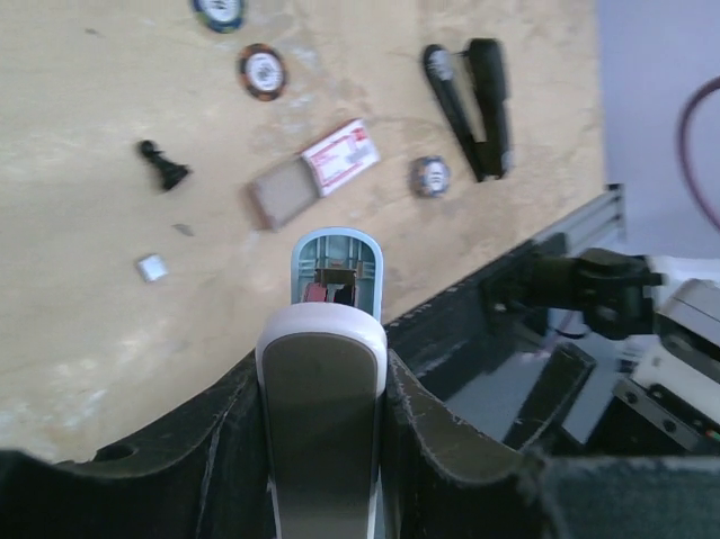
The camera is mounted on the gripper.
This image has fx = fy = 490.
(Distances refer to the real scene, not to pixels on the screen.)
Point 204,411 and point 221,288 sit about 10.3 inches from each other.
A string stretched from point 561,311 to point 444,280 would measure 9.9 inches.
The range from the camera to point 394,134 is 17.5 inches.
